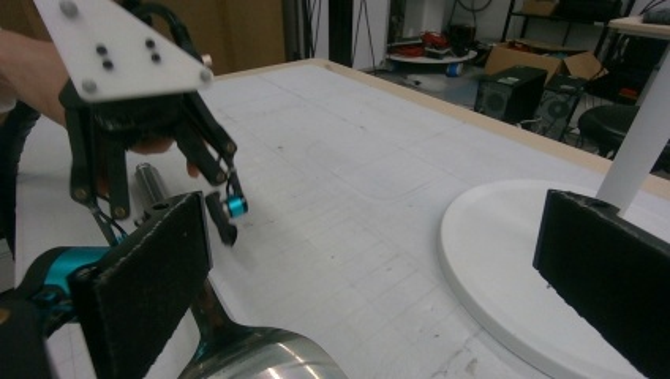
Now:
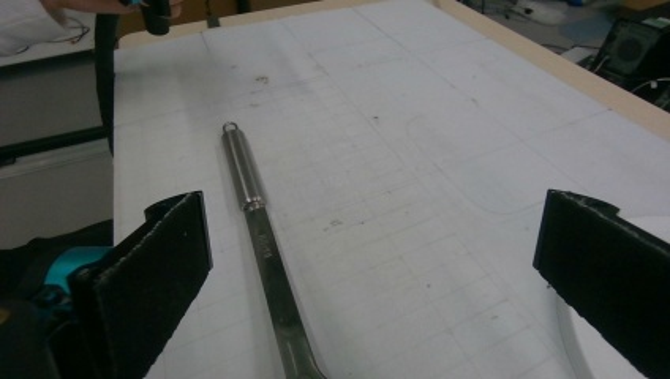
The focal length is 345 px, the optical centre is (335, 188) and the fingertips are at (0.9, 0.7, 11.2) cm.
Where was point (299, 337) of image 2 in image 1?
[216, 308]
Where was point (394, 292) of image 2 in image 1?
[302, 267]
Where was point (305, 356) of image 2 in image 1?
[221, 318]
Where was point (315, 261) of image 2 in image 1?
[230, 255]
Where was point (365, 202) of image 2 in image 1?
[274, 207]
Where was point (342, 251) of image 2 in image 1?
[254, 244]
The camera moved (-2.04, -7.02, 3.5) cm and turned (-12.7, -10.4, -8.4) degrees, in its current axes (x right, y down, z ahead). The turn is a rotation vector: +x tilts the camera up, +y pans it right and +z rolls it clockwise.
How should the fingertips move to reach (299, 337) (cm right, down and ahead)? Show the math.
Same point in image 1: (216, 308)
Lens distortion: small
Without the rotation = (216, 308) rotated by (12.7, 10.4, 8.4) degrees = (277, 211)
Disparity in y = 211 − 337 = -126 px
Pixels from centre = 211 − 188 = 23 px
Depth = (focal length × move down − pixels from centre × move ahead) ÷ disparity = (345 × (-7.02) − 23 × 3.5) ÷ (-126) = (-2421.9 − 80.5) ÷ (-126) = -2502.4 ÷ (-126) = 19.9 cm
Right of the camera = (x − centre x) × depth ÷ focal length = (299 − 335) × 19.9 ÷ 345 = -2.1 cm
Down from the camera = (y − centre y) × depth ÷ focal length = (337 − 188) × 19.9 ÷ 345 = 8.6 cm
Offset = (right, down, depth) − fingertips = (-2.1, 8.6, 19.9) − (0.9, 0.7, 11.2) = (-3.0, 7.9, 8.7) cm
Between the fingers? no
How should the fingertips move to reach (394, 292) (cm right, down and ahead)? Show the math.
Same point in image 1: (302, 267)
Lens distortion: small
Without the rotation = (302, 267) rotated by (12.7, 10.4, 8.4) degrees = (360, 188)
Disparity in y = 188 − 292 = -104 px
Pixels from centre = 188 − 188 = 0 px
Depth = (focal length × move down − pixels from centre × move ahead) ÷ disparity = (345 × (-7.02) − 0 × 3.5) ÷ (-104) = (-2421.9 − 0) ÷ (-104) = -2421.9 ÷ (-104) = 23.3 cm
Right of the camera = (x − centre x) × depth ÷ focal length = (394 − 335) × 23.3 ÷ 345 = 4.0 cm
Down from the camera = (y − centre y) × depth ÷ focal length = (292 − 188) × 23.3 ÷ 345 = 7.0 cm
Offset = (right, down, depth) − fingertips = (4.0, 7.0, 23.3) − (0.9, 0.7, 11.2) = (3.1, 6.3, 12.1) cm
Between the fingers? no
